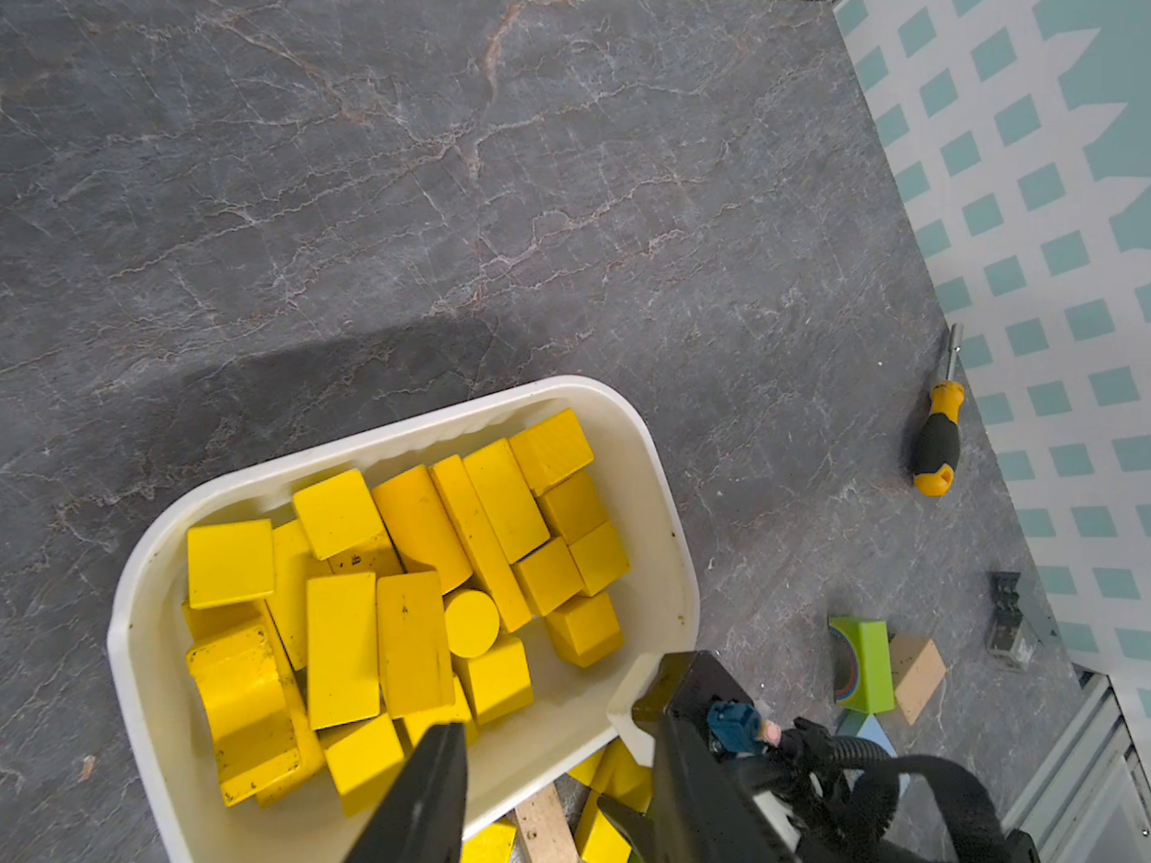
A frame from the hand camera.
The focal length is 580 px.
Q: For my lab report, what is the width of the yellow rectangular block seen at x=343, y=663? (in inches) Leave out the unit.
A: 1.1
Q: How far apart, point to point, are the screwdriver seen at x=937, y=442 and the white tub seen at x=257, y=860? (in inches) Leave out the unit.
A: 21.4
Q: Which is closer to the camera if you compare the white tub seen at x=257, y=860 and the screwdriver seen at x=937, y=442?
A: white tub
